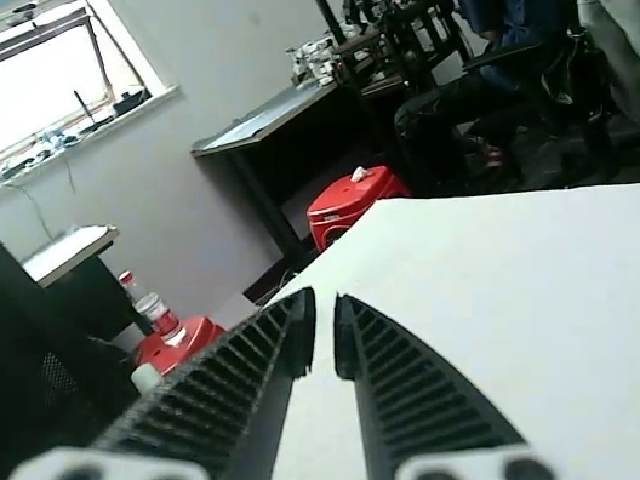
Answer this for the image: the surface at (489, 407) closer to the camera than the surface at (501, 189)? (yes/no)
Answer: Yes.
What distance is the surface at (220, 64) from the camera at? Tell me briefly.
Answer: Close to 223 centimeters.
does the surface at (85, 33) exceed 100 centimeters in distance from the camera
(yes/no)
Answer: Yes.
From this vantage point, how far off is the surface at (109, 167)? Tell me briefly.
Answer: 202 centimeters, roughly.
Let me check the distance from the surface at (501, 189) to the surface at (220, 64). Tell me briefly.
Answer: Somewhere around 124 centimeters.
